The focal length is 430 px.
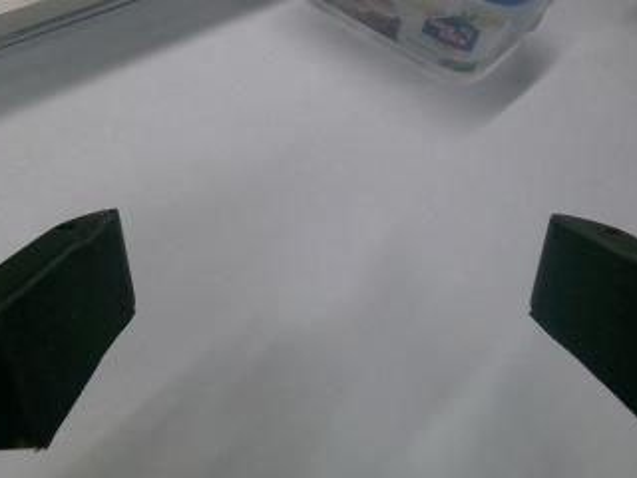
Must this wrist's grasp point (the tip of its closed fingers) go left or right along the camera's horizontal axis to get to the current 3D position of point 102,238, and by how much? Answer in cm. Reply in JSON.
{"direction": "left", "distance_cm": 4.9}

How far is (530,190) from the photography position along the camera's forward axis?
0.187m

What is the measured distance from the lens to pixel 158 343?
133 mm

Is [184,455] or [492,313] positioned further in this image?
[492,313]

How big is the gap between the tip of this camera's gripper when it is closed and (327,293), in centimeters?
4.1

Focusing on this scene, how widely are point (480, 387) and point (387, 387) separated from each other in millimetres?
30

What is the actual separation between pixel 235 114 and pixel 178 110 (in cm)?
2.6

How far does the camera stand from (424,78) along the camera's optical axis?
22.4 cm

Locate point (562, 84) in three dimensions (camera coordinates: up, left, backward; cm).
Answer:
(8.2, -13.0, -23.4)

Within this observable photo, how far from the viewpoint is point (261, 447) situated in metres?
0.120

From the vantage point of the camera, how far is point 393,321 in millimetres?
146

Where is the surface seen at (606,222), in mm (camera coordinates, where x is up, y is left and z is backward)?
(7, -118, -181)

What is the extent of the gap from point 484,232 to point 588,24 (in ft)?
0.629

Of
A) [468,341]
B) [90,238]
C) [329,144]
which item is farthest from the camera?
[329,144]

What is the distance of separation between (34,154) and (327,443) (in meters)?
0.156

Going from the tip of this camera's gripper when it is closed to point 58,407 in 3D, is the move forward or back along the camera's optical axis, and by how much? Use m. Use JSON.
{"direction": "back", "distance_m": 0.041}

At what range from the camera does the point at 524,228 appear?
0.175 m

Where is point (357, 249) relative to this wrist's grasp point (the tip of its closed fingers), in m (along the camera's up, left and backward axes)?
(-0.002, -0.008, -0.049)

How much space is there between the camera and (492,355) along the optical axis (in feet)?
0.468

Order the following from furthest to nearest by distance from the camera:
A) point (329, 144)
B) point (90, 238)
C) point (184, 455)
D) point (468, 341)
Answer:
point (329, 144) → point (468, 341) → point (184, 455) → point (90, 238)

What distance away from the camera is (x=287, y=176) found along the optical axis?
0.177 m

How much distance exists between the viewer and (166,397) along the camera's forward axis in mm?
124

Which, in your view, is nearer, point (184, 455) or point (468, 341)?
point (184, 455)

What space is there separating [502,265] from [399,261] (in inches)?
1.55

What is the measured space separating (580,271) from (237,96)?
0.167 m

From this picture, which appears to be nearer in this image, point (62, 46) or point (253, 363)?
point (253, 363)

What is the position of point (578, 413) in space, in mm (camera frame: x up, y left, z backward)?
(-53, -80, -134)
